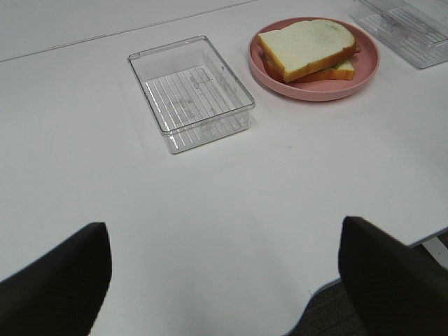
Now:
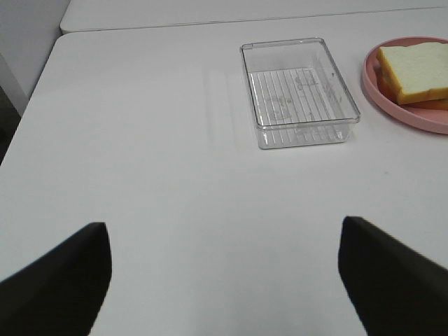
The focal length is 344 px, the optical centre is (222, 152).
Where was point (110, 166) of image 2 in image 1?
[14, 215]
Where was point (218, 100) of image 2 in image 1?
[118, 116]
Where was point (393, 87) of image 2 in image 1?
[277, 68]
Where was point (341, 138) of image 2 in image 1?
[244, 126]
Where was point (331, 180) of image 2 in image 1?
[244, 167]
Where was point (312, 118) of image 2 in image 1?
[214, 113]
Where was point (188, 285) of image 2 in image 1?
[129, 312]
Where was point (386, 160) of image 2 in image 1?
[287, 135]
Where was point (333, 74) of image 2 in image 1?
[223, 67]
